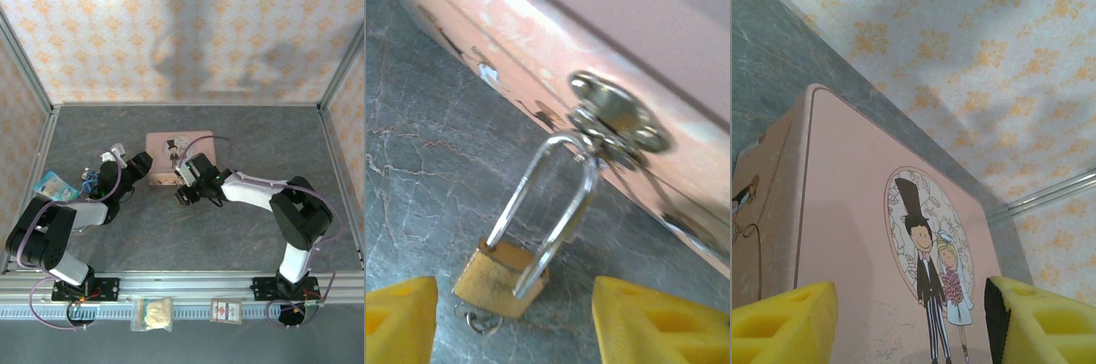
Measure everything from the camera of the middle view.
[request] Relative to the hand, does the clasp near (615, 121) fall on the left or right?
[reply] Right
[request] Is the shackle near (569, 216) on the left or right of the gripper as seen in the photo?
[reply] Right
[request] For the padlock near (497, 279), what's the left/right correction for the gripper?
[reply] 0.007 m to the left
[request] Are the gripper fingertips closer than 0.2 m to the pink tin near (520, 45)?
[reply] Yes
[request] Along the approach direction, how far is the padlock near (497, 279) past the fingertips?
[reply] 0.012 m
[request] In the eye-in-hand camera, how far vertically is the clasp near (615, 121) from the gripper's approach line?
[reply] 0.057 m up
